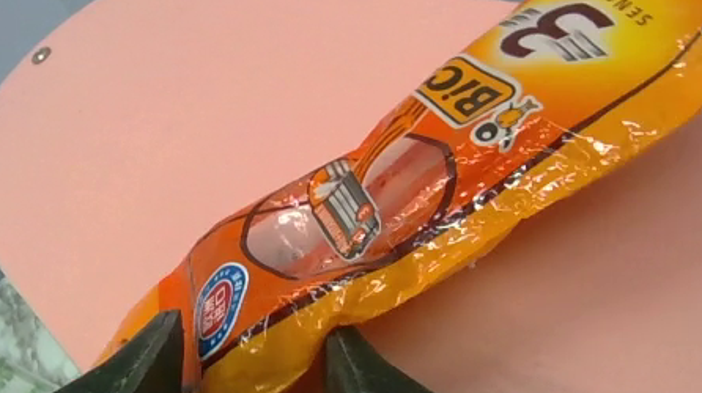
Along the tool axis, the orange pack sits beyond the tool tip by three centimetres.
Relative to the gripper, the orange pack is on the right.
